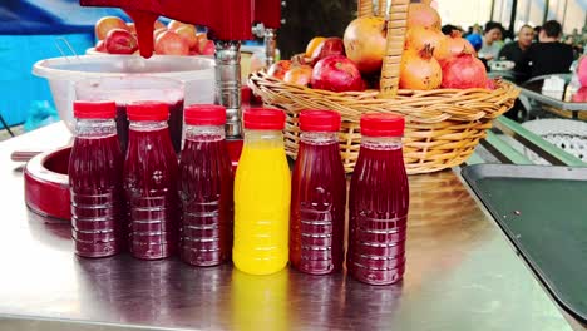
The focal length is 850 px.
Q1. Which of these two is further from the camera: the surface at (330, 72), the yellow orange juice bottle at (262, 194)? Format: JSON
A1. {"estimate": "surface at (330, 72)"}

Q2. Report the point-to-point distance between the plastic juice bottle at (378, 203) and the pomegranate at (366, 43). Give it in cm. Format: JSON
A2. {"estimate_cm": 37.0}

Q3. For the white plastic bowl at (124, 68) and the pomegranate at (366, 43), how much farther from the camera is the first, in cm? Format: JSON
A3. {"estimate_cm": 17.7}

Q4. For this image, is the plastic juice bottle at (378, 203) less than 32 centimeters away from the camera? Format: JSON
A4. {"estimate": false}

